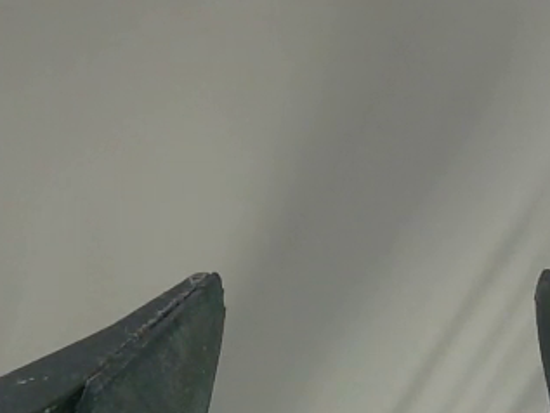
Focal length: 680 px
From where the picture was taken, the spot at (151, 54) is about 39.0 cm away.
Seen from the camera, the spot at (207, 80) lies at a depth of 38.7 cm.
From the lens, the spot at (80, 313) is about 41.2 cm away.
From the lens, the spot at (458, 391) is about 38.4 cm away.
